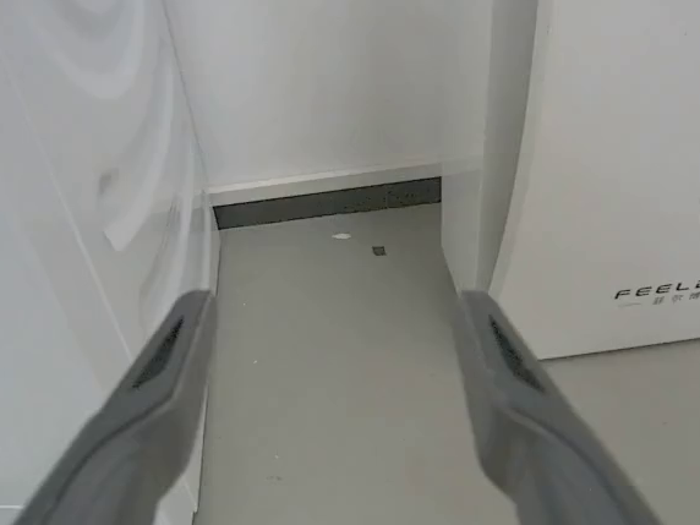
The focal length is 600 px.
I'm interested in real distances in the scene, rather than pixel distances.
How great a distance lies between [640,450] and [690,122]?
0.299 metres

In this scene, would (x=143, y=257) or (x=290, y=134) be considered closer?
(x=143, y=257)

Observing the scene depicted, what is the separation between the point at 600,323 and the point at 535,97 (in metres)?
0.270

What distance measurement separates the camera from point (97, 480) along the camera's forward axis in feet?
0.230

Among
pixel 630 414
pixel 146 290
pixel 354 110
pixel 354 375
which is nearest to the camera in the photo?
pixel 146 290

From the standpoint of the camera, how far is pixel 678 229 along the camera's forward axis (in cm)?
53.2

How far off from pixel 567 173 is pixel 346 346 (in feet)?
1.065

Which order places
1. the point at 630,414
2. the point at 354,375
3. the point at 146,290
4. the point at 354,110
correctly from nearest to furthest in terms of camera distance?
the point at 146,290
the point at 630,414
the point at 354,375
the point at 354,110

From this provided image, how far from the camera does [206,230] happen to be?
787 mm

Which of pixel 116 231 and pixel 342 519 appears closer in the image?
pixel 116 231

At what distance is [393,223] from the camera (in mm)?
882

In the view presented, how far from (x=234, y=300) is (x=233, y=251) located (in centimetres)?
11.4

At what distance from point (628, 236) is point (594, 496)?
1.661ft

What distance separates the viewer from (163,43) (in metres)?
0.666

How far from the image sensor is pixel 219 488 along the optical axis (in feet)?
1.845

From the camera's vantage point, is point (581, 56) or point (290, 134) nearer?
point (581, 56)

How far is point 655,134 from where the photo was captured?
0.464 m

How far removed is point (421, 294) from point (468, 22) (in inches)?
13.60

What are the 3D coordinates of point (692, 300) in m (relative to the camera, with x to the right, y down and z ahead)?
(0.332, 0.038, 0.598)

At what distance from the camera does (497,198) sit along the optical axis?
21.47 inches

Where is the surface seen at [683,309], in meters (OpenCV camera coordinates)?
(0.328, 0.046, 0.604)

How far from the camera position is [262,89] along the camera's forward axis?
77.5 cm

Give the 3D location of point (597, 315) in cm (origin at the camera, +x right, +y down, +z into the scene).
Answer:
(24.0, 5.2, 59.7)
